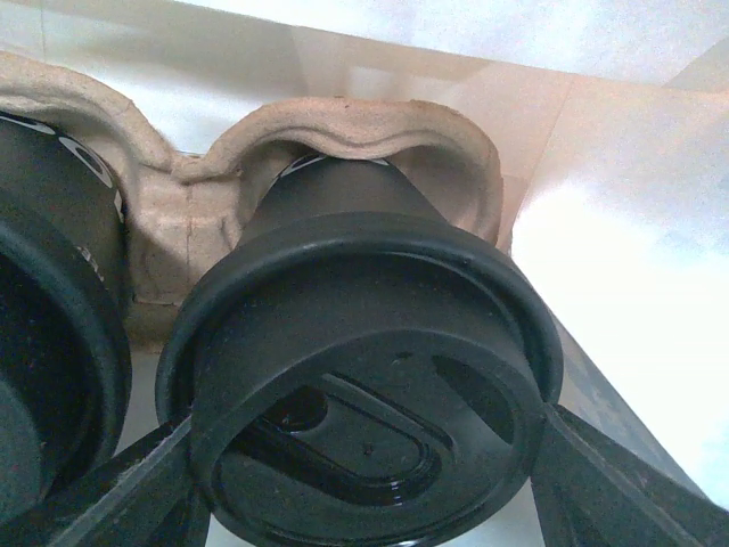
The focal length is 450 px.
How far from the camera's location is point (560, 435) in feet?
0.27

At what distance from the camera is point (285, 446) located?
0.09 m

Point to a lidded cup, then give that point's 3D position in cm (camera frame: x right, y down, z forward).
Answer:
[365,331], at (0.1, 0.9, 7.2)

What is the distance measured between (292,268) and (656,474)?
68 millimetres

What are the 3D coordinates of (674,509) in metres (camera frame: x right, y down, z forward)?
(0.040, 0.030, 0.057)

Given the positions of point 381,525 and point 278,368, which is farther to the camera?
point 381,525

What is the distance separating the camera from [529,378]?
3.24 inches

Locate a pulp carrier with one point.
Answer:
(342, 125)

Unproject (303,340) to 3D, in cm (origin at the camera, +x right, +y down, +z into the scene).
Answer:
(-0.9, 1.1, 7.3)

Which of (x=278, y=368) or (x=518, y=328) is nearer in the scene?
(x=278, y=368)

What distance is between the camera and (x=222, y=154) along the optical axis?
0.16 m

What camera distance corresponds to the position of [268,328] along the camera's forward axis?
79mm

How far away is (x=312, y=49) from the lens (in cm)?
16.1

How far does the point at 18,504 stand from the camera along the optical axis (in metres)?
0.10

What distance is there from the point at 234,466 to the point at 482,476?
51mm

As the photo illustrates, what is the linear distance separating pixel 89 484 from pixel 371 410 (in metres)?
0.05

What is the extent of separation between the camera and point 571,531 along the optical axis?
0.268 ft

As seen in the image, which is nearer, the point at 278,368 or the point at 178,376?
the point at 278,368

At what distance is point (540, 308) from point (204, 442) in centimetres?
7.1
